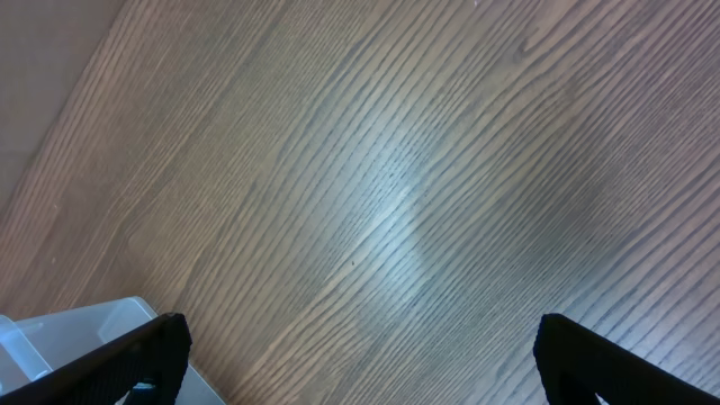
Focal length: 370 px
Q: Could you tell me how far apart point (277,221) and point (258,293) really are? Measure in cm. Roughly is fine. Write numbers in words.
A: Eight centimetres.
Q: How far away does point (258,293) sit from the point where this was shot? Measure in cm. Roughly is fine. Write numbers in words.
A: Thirty-eight centimetres.
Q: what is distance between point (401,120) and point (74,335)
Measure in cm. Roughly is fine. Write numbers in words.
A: Thirty-four centimetres.
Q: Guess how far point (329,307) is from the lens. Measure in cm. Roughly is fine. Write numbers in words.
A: Thirty-six centimetres.
